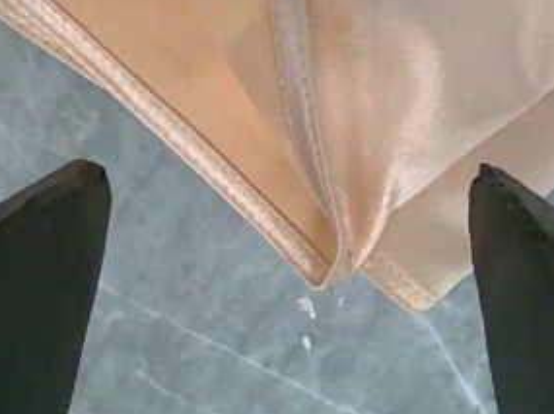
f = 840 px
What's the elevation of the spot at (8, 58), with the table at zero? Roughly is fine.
About 0 centimetres.
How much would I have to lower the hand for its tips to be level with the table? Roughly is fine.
About 6 centimetres.
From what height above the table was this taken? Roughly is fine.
About 19 centimetres.
